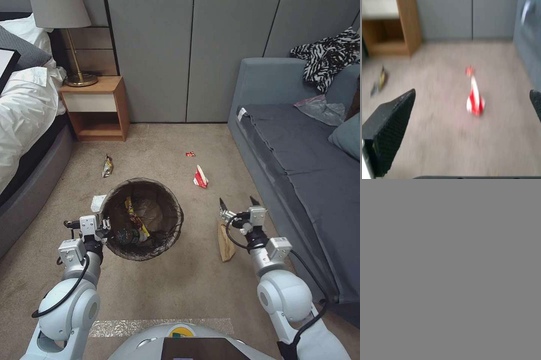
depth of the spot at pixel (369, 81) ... 991 millimetres
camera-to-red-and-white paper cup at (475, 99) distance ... 678 millimetres
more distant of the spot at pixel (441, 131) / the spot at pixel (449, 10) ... the spot at pixel (449, 10)
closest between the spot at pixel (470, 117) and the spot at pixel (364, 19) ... the spot at pixel (470, 117)
